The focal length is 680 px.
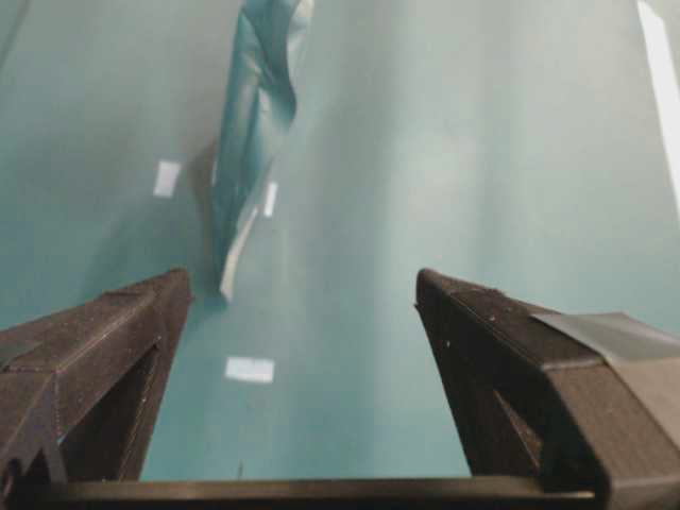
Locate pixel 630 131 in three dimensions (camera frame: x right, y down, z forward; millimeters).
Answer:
(148, -59, 329)

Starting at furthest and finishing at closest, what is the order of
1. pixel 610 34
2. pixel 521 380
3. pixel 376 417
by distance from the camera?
pixel 610 34 → pixel 376 417 → pixel 521 380

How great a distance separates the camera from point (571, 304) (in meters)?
0.274

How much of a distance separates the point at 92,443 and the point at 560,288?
0.211 metres

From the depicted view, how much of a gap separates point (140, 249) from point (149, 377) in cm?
13.4

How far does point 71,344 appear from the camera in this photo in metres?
0.094

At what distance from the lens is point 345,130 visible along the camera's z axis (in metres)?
0.305

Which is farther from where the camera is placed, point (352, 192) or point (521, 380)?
point (352, 192)

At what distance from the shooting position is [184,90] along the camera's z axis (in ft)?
0.968

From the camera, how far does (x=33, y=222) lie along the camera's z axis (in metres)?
0.250

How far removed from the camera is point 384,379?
0.247 m

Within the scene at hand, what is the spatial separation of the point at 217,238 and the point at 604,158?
0.185 metres

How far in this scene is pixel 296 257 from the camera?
0.268m

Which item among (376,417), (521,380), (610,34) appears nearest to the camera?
(521,380)

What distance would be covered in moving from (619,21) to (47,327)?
36.6cm

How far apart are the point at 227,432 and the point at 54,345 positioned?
0.143m

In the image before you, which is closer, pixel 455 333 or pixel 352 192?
pixel 455 333

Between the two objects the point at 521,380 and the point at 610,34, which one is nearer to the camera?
the point at 521,380

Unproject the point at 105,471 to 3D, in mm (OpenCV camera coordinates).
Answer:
(-38, 38, 117)

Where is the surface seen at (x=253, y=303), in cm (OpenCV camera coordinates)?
(-2.8, 2.0, 25.5)

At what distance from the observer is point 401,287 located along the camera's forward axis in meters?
0.269

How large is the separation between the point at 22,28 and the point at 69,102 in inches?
1.92

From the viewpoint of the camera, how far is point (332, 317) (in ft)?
0.843
